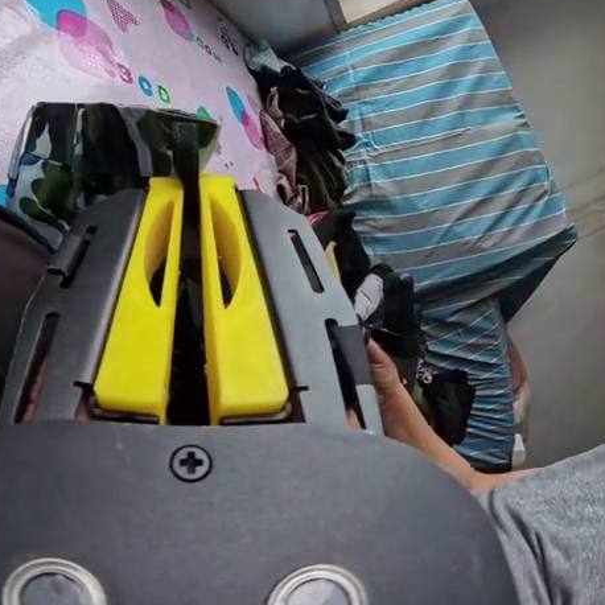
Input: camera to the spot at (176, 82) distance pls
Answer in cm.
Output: 72.9 centimetres
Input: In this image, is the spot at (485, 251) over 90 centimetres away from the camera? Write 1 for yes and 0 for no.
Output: 1
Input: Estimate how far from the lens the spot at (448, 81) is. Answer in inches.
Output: 59.0 inches
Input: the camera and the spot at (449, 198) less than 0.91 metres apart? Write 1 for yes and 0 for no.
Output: 0
